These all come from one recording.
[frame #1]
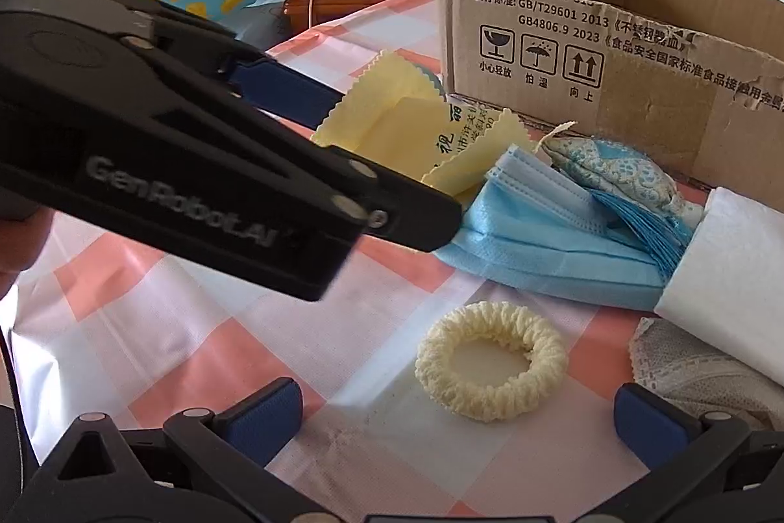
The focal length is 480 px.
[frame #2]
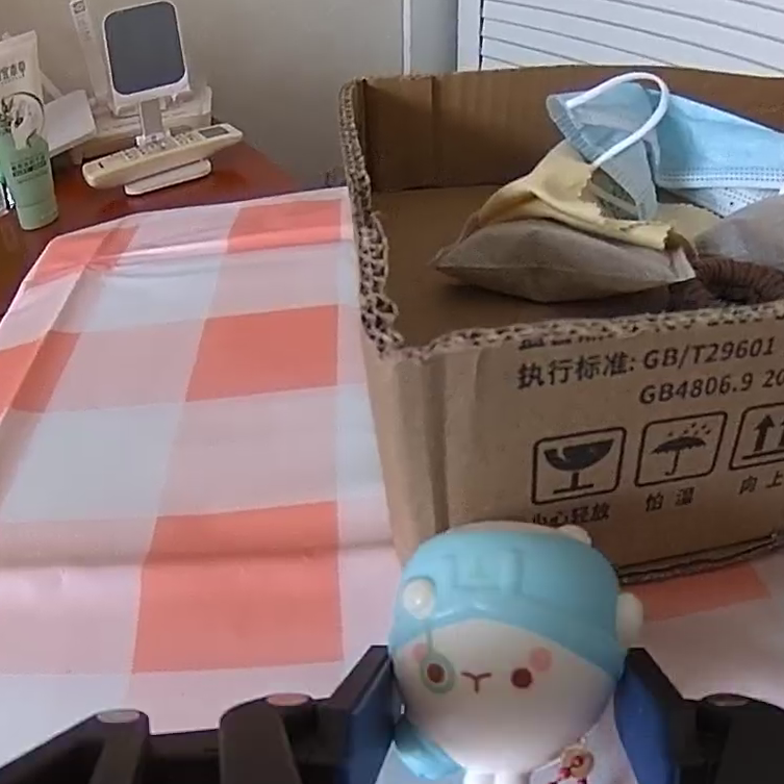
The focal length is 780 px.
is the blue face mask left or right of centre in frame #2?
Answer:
right
